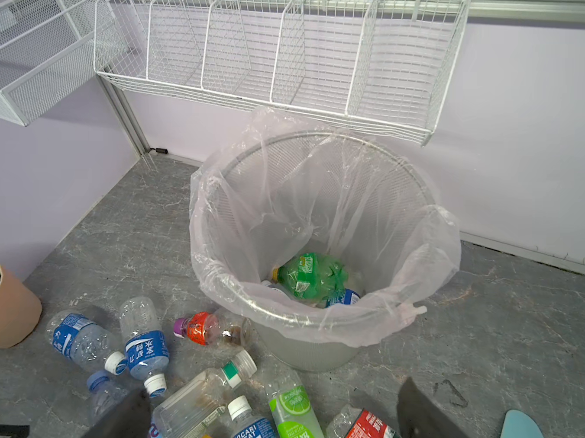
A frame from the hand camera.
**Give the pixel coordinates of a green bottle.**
<310, 276>

